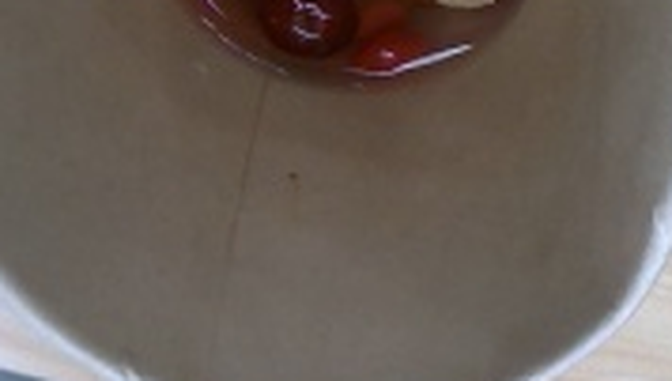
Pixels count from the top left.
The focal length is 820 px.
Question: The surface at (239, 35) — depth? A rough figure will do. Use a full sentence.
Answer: The scene depth at the surface at (239, 35) is 148 mm.

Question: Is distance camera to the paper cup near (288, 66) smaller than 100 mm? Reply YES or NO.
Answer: NO

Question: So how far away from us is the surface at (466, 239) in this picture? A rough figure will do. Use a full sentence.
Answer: Measured from the camera, the surface at (466, 239) is 109 mm away.

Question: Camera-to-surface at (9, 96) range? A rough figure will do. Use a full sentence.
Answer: The surface at (9, 96) lies at roughly 88 mm from the camera.

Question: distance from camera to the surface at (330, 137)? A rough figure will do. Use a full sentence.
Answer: The range from the camera to the surface at (330, 137) is 140 mm.

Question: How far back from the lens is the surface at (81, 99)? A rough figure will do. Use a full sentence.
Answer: The surface at (81, 99) lies at roughly 99 mm from the camera.

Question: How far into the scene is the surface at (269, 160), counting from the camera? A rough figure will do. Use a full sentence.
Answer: The camera sees the surface at (269, 160) at a depth of 132 mm.

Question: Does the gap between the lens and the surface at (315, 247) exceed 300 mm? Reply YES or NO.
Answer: NO

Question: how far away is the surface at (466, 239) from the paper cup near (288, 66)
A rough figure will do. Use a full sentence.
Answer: The Euclidean distance from the paper cup near (288, 66) to the surface at (466, 239) measures 60 mm.

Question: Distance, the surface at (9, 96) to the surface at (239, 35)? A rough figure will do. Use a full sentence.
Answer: Measured in 3D, the distance from the surface at (9, 96) to the surface at (239, 35) is 64 mm.

